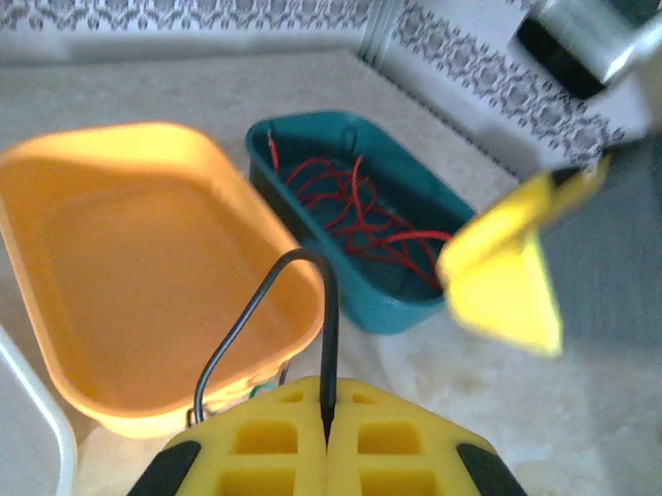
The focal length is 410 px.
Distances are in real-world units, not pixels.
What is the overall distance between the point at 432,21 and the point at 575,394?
0.620 m

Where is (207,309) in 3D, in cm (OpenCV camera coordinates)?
(-9.0, 4.5, 31.2)

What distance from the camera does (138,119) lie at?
1.486 feet

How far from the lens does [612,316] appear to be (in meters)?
0.113

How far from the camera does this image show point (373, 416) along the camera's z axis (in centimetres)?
7.3

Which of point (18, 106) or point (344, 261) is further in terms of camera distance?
point (18, 106)

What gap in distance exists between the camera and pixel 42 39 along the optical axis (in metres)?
0.469

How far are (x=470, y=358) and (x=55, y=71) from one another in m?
0.549

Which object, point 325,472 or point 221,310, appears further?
point 221,310

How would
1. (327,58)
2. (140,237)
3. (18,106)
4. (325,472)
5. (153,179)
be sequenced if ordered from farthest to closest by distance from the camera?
(327,58), (18,106), (153,179), (140,237), (325,472)

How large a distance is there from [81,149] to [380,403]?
33.7 centimetres

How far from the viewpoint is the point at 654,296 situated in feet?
0.359

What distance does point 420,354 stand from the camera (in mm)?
338

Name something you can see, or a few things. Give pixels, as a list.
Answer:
- black cable (329,331)
- teal bin (414,300)

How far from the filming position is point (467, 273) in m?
0.137

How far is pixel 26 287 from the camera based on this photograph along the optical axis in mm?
219

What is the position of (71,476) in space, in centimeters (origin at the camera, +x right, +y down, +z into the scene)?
(-10.7, 9.6, 17.1)

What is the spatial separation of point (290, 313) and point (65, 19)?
451 millimetres
